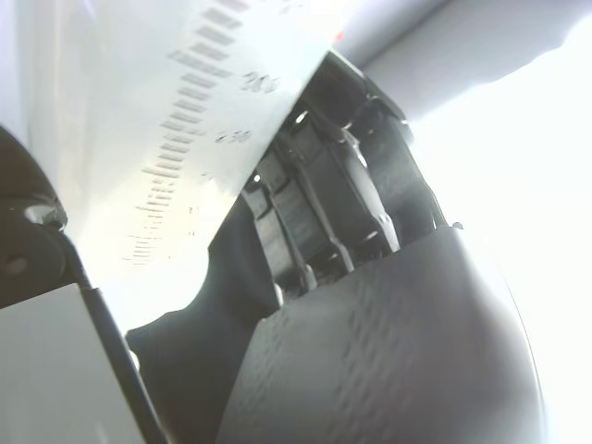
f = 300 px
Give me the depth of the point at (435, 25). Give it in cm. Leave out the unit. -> 29.2
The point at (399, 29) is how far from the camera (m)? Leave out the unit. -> 0.298
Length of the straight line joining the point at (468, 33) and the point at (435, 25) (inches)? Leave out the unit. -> 1.4
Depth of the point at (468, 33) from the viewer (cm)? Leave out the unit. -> 27.6
